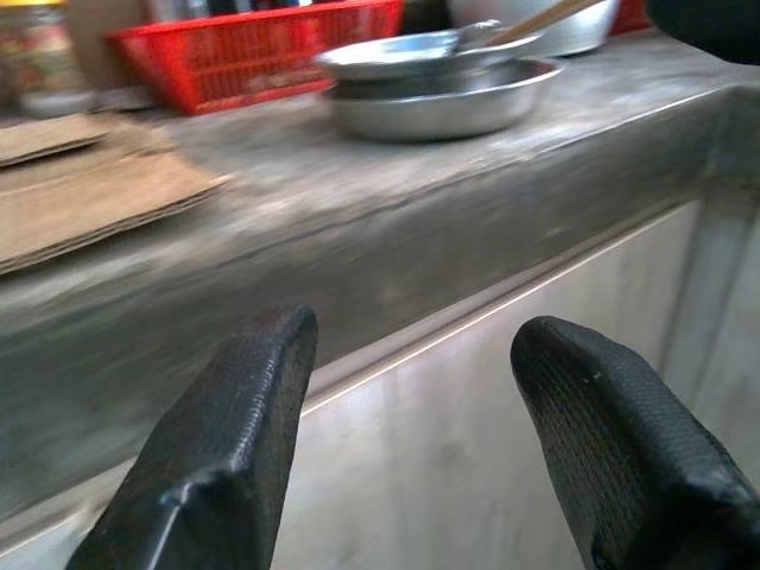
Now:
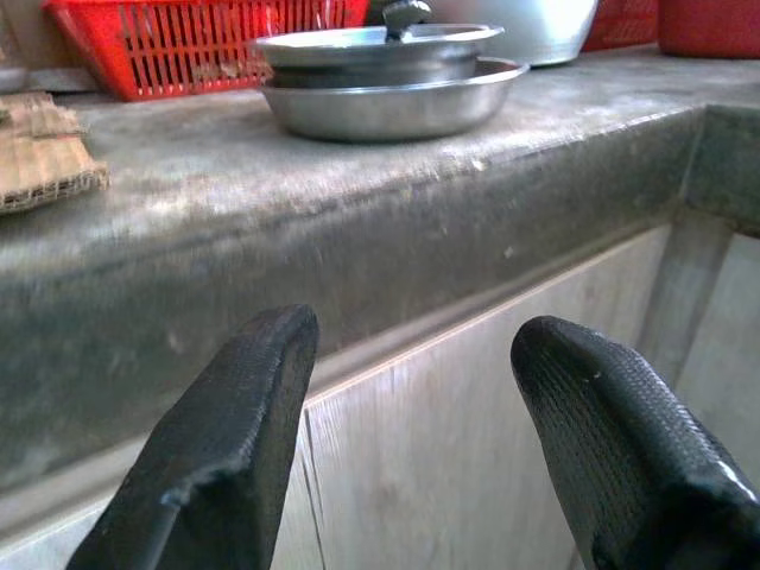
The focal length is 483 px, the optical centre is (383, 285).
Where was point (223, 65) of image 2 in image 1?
[274, 76]
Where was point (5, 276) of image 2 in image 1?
[174, 266]
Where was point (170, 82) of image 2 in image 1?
[227, 95]
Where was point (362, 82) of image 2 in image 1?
[417, 91]
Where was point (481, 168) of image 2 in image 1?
[526, 159]
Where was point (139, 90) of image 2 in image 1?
[201, 105]
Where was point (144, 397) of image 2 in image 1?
hidden
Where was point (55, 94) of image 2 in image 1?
[124, 112]
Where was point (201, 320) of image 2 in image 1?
[310, 296]
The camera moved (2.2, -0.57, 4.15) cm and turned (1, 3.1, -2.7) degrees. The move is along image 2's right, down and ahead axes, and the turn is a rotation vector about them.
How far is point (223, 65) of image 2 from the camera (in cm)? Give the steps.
Match in image 1: (274, 76)
Lens distortion: small
With the camera's turn undone = (274, 76) rotated by (-1, -3.1, 2.7) degrees = (257, 78)
Parallax in x = 257 − 223 = 34 px
Pixels from centre = 257 − 383 = -126 px
Depth = (focal length × move right − pixels from centre × move ahead) ÷ parallax = (483 × 2.2 − (-126) × 4.15) ÷ 34 = (1062.6 − (-522.9)) ÷ 34 = 1585.5 ÷ 34 = 46.6 cm
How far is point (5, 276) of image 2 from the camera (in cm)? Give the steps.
Match in image 1: (174, 266)
Lens distortion: small
With the camera's turn undone = (174, 266) rotated by (-1, -3.1, 2.7) degrees = (143, 263)
Parallax in x = 143 − 5 = 138 px
Pixels from centre = 143 − 383 = -240 px
Depth = (focal length × move right − pixels from centre × move ahead) ÷ parallax = (483 × 2.2 − (-240) × 4.15) ÷ 138 = (1062.6 − (-996)) ÷ 138 = 2058.6 ÷ 138 = 14.9 cm
